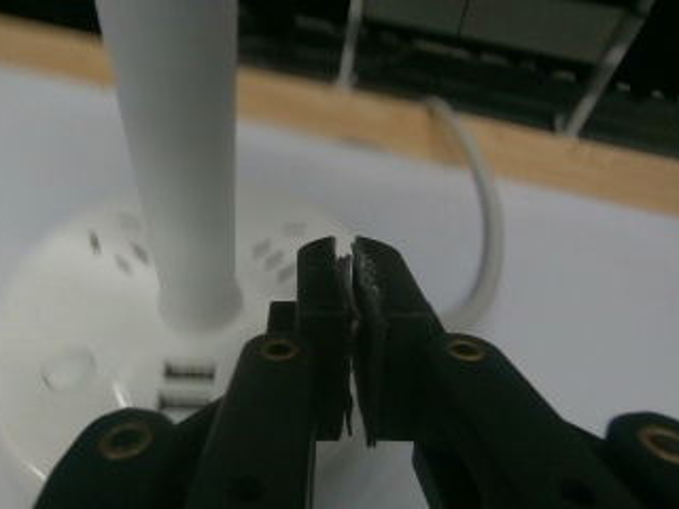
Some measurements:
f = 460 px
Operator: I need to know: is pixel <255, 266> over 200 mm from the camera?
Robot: Nope
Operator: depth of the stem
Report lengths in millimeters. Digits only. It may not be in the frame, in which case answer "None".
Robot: 87
